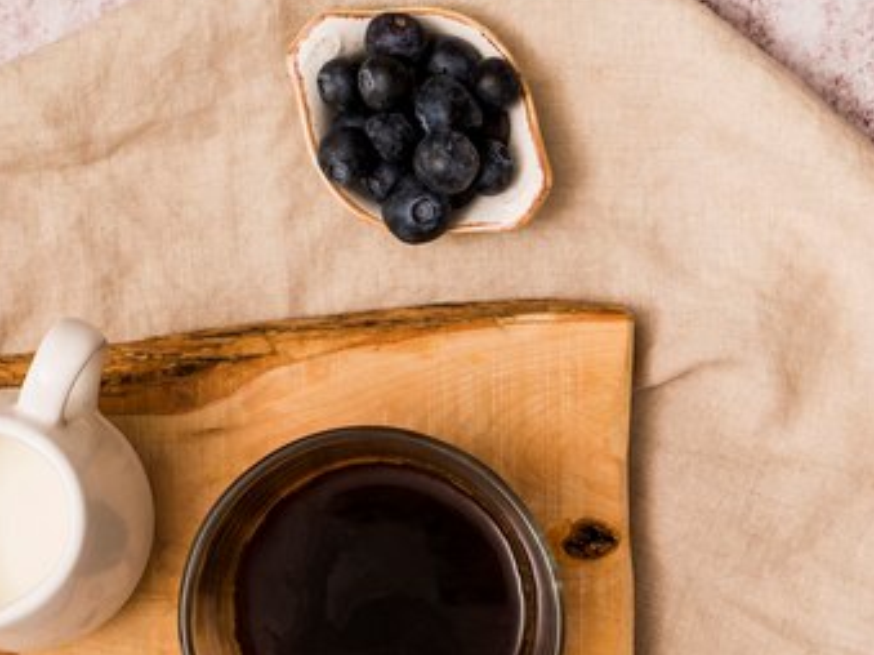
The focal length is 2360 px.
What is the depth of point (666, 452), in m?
0.585
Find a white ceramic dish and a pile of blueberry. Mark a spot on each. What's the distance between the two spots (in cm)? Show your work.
White ceramic dish: at (437, 21), depth ≈ 56.9 cm
Pile of blueberry: at (416, 125), depth ≈ 56.0 cm
Offset across the image ≈ 2.7 cm
Depth offset = 56.9 - 56.0 = 0.9 cm
Straight-line distance = √(offset across the image² + depth offset²) = √(2.7² + 0.9²) = 2.8 cm
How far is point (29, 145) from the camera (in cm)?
58.5
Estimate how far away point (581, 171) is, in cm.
58.0
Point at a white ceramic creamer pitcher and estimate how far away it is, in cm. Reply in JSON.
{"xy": [19, 509], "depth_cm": 53.6}
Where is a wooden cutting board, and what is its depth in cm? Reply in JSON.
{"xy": [264, 406], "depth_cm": 55.6}
